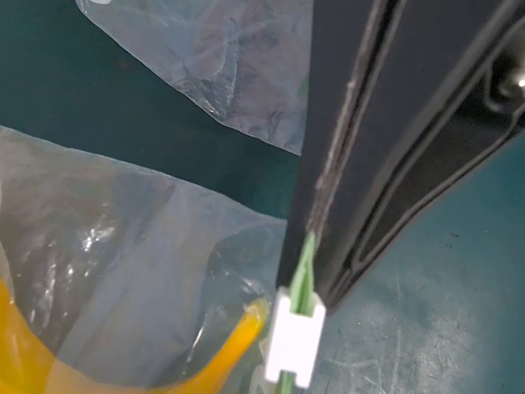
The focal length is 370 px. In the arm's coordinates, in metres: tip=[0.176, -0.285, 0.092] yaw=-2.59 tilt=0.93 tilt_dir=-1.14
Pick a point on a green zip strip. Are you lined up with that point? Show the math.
Green zip strip: pixel (301, 274)
Spot straight below the gripper: (280, 389)
Gap right in the image ≈ 0.000 m
Gap up in the image ≈ 0.020 m
Image right, in the arm's axes = (cos(yaw), sin(yaw)) = (cos(-2.59), sin(-2.59)) = (-0.852, -0.524)
Image up, in the arm's axes = (-sin(yaw), cos(yaw)) = (0.524, -0.852)
Move = gap right · image right + gap up · image up = 0.000 · (-0.852, -0.524) + 0.020 · (0.524, -0.852) = (0.010, -0.017) m
Target = tip + move = (0.176, -0.285) + (0.010, -0.017) = (0.186, -0.302) m
Length of the move = √(0.010² + (-0.017)²) = 0.01972 m
Lined up (within 0.02 m)? 0.01972 < 0.02, so yes
